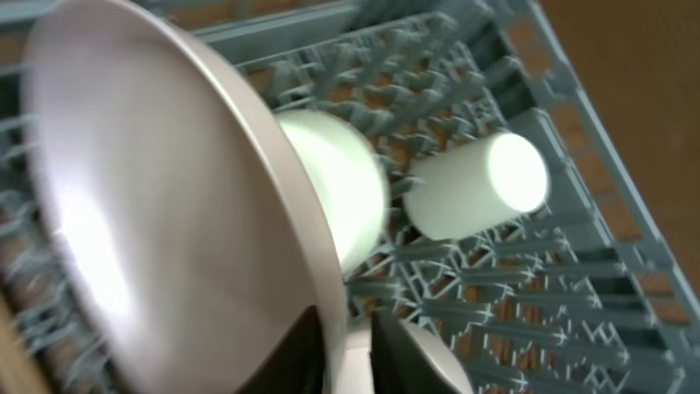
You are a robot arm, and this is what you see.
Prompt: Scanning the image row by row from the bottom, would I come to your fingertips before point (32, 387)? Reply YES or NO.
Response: NO.

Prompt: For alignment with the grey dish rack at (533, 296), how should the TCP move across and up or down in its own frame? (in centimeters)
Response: Move 18.7 centimeters right and 16.9 centimeters down.

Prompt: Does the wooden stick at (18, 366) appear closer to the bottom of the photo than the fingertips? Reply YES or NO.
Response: YES.

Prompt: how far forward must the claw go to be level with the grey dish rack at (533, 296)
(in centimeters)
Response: 21.2 centimeters.

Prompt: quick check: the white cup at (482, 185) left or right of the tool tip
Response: Confirmed: right.

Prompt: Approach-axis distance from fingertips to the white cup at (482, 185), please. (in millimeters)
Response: 149 millimeters.

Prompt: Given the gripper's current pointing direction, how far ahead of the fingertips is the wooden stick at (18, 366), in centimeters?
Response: Still 6.3 centimeters.

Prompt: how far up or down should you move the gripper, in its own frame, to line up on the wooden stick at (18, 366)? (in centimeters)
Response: Go 9.3 centimeters down.

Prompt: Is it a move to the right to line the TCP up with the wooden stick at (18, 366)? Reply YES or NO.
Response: NO.

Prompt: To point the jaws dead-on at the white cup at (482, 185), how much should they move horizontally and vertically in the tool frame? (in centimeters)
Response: Shift 9.1 centimeters right and 2.2 centimeters down.

